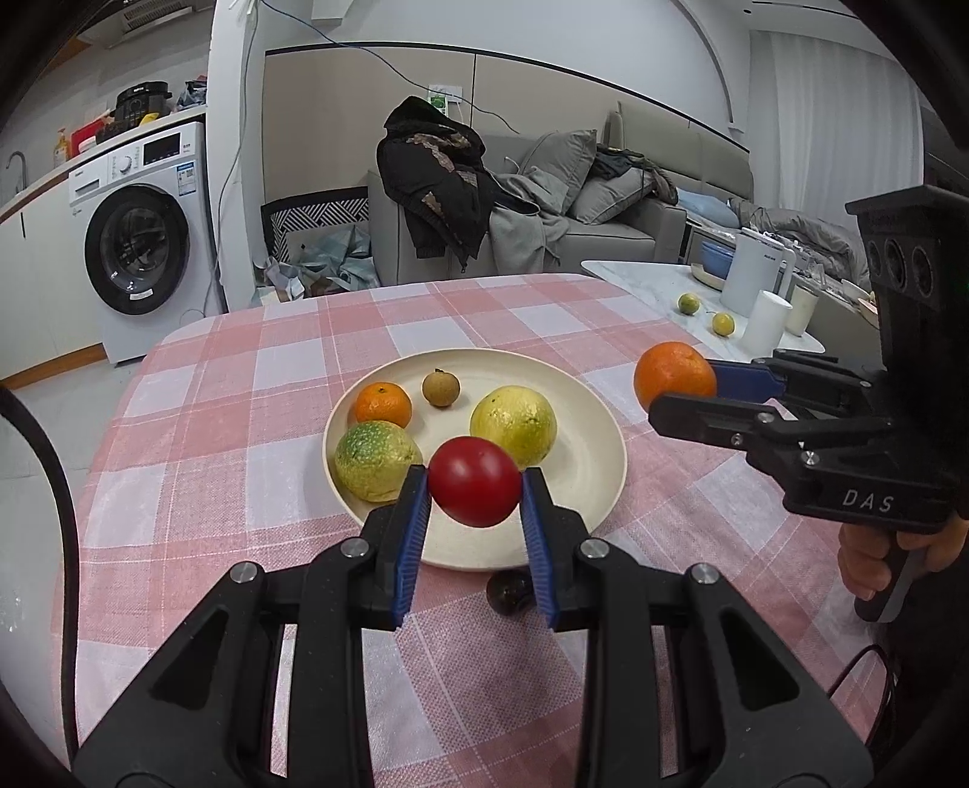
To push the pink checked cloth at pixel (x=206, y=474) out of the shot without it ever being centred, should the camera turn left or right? right
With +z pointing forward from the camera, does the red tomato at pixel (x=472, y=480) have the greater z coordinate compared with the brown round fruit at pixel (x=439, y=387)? no
